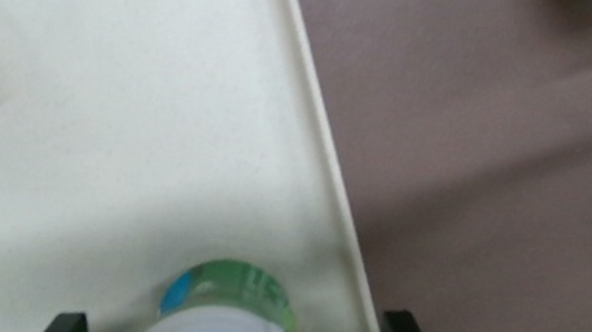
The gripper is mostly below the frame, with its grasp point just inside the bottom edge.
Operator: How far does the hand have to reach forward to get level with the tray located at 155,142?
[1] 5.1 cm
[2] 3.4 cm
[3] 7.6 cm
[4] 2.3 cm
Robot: [3]
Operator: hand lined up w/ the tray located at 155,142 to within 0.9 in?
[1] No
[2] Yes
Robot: [1]
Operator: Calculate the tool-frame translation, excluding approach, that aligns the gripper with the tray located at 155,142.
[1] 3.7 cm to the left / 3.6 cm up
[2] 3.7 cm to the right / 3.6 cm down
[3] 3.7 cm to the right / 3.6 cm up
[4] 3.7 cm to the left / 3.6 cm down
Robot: [1]
